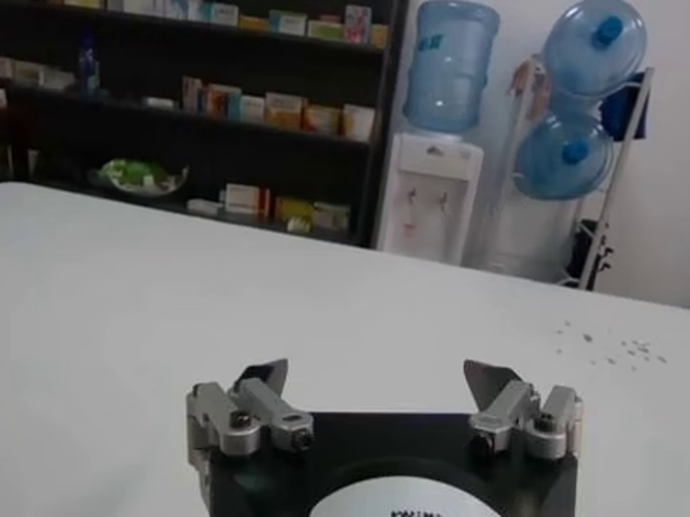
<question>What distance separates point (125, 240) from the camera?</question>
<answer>I'd say 58 centimeters.</answer>
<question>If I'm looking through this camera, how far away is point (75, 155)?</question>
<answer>It's about 212 centimeters away.</answer>
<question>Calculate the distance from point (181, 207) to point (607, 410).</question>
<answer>approx 178 centimeters</answer>
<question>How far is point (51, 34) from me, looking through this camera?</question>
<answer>Approximately 199 centimeters.</answer>
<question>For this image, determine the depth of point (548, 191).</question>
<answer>Somewhere near 146 centimeters.</answer>
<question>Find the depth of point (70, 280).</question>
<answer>Roughly 46 centimeters from the viewpoint.</answer>
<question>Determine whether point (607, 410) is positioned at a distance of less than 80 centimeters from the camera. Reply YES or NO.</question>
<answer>YES</answer>
